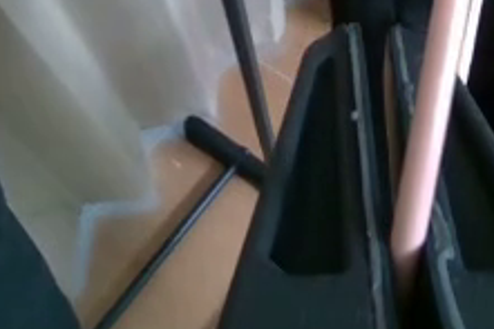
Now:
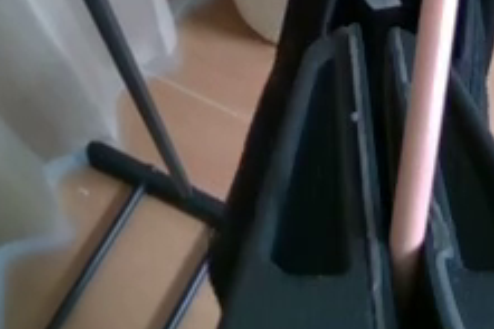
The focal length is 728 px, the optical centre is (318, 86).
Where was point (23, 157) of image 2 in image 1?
[125, 123]
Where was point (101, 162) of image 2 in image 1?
[197, 137]
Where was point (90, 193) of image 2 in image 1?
[182, 166]
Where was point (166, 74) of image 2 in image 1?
[270, 60]
